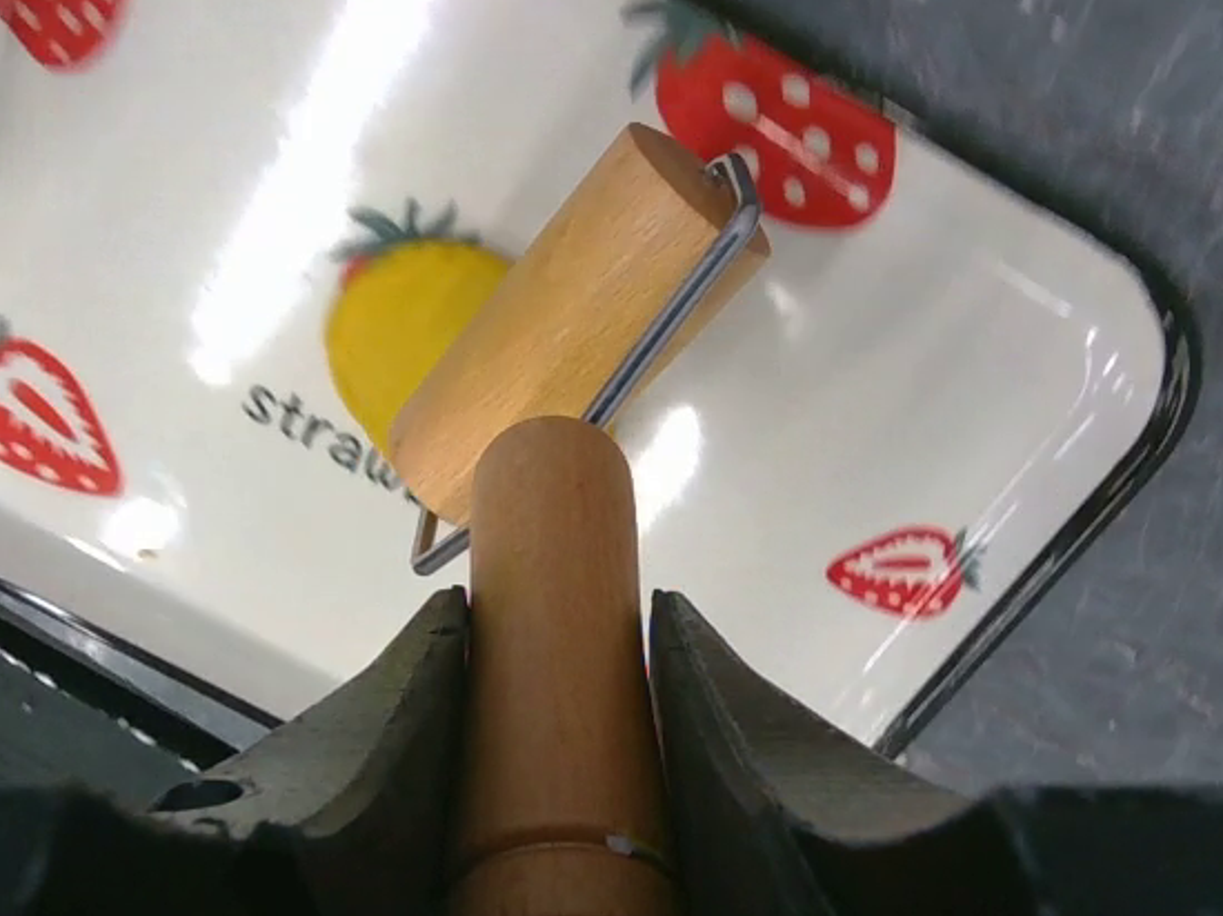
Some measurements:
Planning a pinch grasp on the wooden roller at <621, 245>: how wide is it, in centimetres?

2.8

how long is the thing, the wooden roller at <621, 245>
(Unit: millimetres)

93

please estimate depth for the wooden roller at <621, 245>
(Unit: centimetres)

17.8

